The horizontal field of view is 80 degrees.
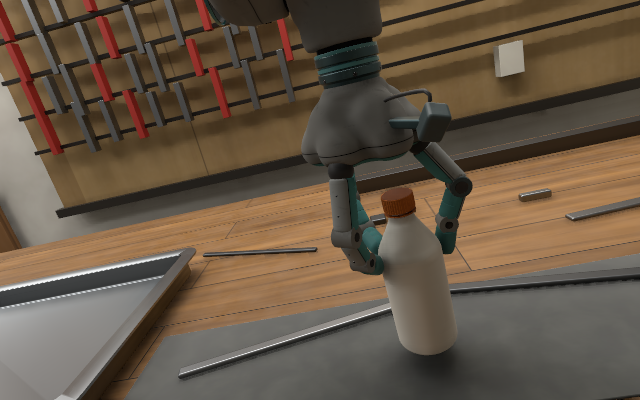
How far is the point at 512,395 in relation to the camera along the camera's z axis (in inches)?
14.70

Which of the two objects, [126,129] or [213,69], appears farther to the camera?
[126,129]

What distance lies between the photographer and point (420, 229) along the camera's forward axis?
0.378m

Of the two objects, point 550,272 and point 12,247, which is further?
point 12,247

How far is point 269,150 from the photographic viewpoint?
2460 mm

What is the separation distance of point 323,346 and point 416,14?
2056 mm

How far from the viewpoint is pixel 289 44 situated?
83.94 inches

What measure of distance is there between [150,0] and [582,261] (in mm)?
2393

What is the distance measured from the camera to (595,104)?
7.733 feet

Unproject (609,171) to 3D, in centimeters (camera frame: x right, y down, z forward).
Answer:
(62.4, -6.1, 82.3)

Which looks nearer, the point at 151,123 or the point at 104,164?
the point at 151,123

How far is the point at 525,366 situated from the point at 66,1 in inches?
111.71

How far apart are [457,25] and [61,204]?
2899mm

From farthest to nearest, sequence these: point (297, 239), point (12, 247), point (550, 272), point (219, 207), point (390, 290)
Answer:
point (12, 247) > point (219, 207) > point (297, 239) > point (550, 272) > point (390, 290)

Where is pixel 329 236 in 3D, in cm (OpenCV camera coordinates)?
(2.1, 8.1, 85.1)

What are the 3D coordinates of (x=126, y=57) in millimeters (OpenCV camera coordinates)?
(-1113, -819, 2195)

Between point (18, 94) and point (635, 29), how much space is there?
370.3 cm

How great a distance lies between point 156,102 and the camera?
2290 millimetres

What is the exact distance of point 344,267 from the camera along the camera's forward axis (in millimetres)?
701

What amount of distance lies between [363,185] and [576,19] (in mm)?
1848

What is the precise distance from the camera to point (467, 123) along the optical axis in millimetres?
2315

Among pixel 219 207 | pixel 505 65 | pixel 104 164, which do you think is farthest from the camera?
pixel 104 164

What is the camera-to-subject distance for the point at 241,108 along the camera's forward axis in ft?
7.820
